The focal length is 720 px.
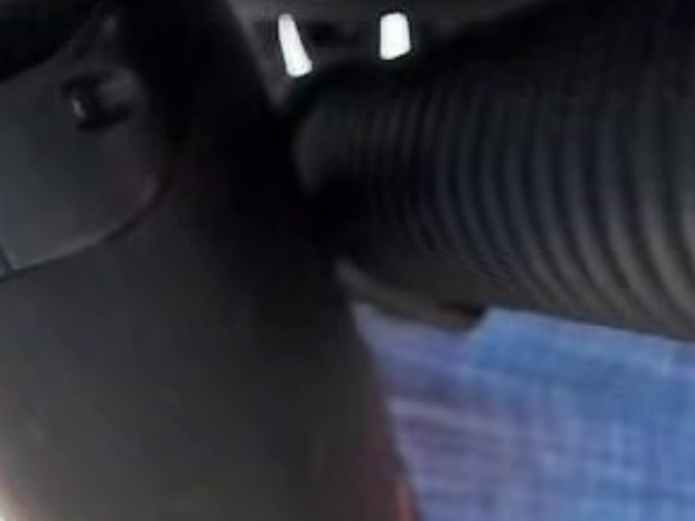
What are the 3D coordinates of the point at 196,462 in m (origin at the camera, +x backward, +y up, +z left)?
(-0.070, -0.019, 0.015)

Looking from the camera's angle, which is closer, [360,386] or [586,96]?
[586,96]

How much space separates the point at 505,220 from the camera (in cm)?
6.2

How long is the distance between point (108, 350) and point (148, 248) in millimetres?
10

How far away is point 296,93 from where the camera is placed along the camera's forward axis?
80mm

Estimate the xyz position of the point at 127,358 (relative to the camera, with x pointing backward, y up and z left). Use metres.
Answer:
(-0.065, -0.009, 0.020)

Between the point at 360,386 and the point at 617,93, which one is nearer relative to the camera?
the point at 617,93

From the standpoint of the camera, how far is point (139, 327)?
64 mm

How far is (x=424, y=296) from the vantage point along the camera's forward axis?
7.8 cm

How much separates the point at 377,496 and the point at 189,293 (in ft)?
0.117

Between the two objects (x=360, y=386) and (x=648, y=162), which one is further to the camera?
(x=360, y=386)

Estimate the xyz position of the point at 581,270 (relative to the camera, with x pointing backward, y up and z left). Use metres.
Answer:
(-0.058, -0.001, -0.019)

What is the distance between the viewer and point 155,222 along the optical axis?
6.1 centimetres

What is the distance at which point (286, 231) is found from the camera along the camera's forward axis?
0.071 meters

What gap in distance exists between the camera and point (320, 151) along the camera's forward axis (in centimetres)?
7.7

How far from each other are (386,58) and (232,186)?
0.075 feet

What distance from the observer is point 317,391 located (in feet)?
0.244

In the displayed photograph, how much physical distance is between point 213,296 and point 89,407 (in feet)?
0.051

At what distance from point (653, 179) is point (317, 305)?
0.117 feet

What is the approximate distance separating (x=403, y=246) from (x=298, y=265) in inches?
0.42

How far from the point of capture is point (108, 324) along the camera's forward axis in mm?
63
